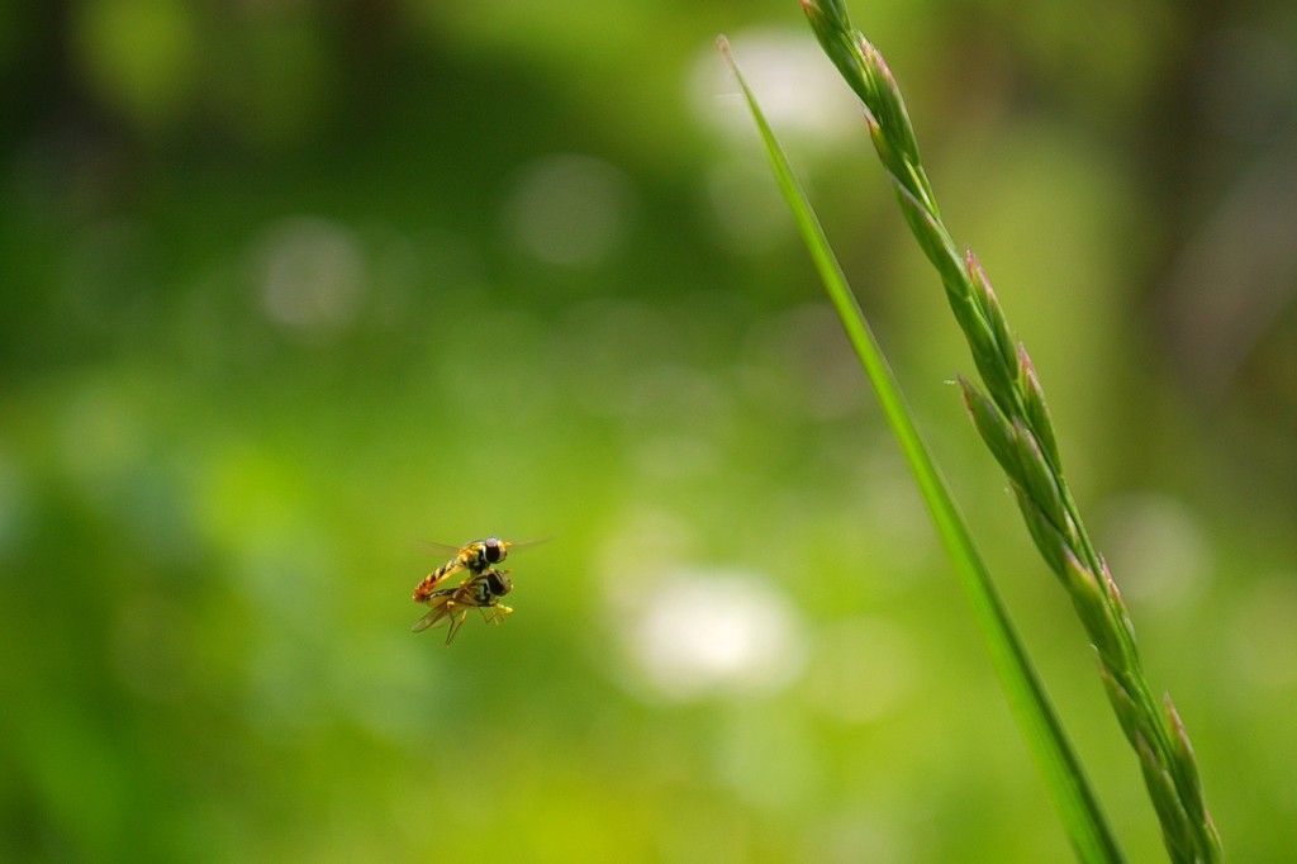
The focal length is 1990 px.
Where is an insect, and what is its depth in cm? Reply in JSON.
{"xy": [468, 601], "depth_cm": 16.1}
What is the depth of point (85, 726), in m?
0.198
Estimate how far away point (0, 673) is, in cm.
20.7
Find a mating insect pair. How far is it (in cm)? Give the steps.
Position in the image: (468, 589)
Endpoints: (416, 632), (512, 544)
Size in the image = sqrt((512 - 416)^2 + (632 - 544)^2) = 130 px
Real size: about 1.1 cm
Depth = focal length * real size / size in the image = 1990 * 1.1 / 130 = 16.8 cm
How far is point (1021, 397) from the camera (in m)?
0.107
